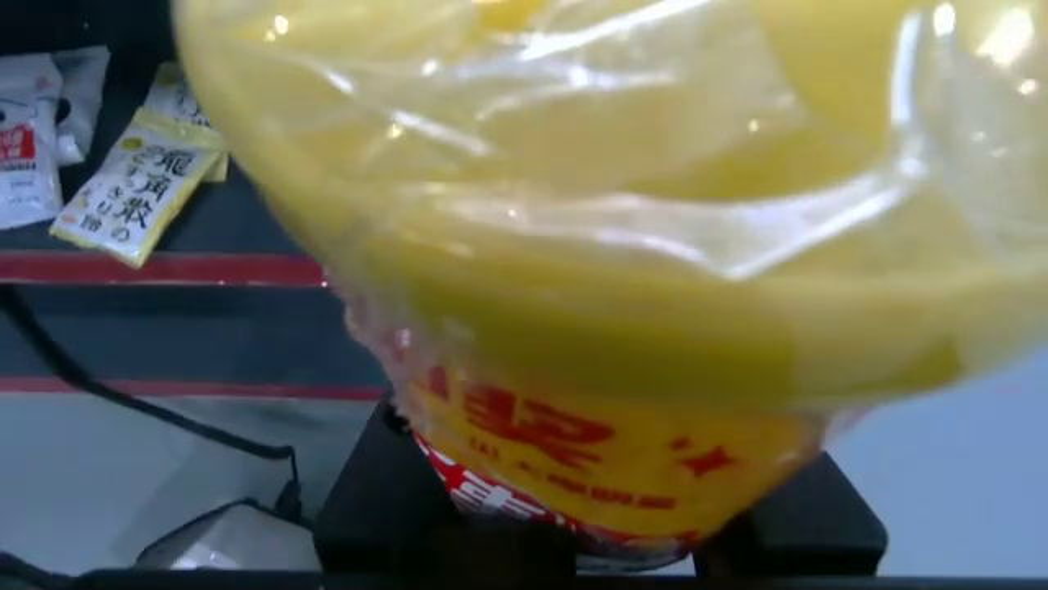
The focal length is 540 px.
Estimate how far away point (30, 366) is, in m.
0.987
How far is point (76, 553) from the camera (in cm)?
94.7
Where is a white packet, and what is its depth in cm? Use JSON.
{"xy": [30, 81], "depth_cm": 65.3}
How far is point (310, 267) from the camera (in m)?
0.617
